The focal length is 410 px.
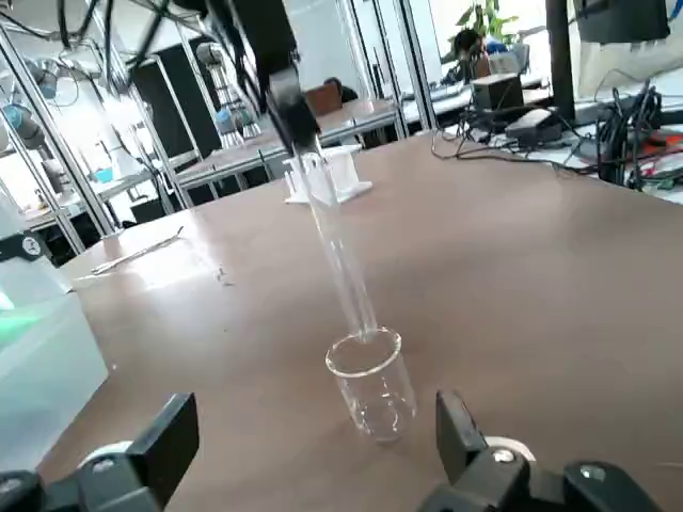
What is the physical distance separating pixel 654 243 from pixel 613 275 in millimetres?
66

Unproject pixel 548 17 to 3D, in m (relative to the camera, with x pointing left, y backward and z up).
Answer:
(-0.432, -0.865, 0.507)

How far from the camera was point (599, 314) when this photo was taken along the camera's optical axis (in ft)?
1.023

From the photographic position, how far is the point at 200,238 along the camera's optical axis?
0.961 meters

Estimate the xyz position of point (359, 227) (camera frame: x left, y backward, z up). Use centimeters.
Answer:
(-2.6, -68.4, 4.9)

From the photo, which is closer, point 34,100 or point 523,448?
point 523,448

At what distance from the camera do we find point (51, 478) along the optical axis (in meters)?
0.330

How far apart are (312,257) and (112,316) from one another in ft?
1.084

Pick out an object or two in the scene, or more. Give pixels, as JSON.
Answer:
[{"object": "small glass beaker", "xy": [370, 384]}, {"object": "clear test tube", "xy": [340, 251]}]

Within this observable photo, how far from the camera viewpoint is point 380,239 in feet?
1.968

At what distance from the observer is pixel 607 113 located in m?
0.598

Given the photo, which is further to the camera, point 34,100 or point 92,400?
point 34,100

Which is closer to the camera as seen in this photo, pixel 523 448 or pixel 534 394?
pixel 523 448

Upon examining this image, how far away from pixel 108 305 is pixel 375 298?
508 mm

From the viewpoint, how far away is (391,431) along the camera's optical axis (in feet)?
0.876

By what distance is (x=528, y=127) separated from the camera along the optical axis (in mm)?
816

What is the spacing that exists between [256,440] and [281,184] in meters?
1.098

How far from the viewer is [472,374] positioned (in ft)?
0.967
